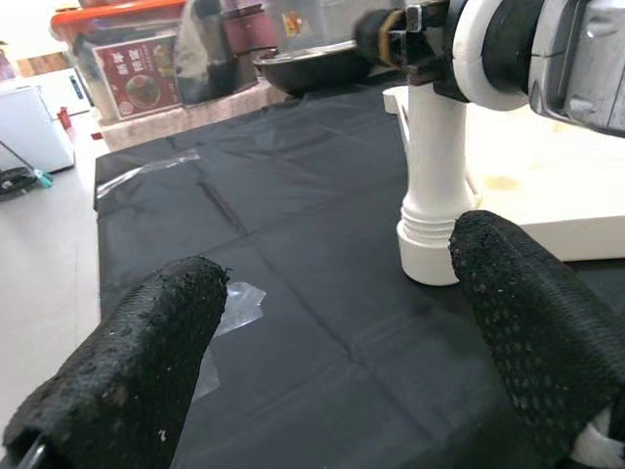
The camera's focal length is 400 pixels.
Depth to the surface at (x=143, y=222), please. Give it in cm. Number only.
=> 46.8
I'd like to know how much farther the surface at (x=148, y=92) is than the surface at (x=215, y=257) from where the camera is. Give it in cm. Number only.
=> 66.9
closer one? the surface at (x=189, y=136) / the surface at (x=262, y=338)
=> surface at (x=262, y=338)
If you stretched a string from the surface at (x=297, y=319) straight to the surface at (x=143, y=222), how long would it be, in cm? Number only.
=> 27.1
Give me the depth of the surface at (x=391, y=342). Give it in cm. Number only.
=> 25.8
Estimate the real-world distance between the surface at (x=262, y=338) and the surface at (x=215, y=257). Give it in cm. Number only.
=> 12.5
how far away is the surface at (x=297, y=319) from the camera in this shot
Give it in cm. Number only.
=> 28.9
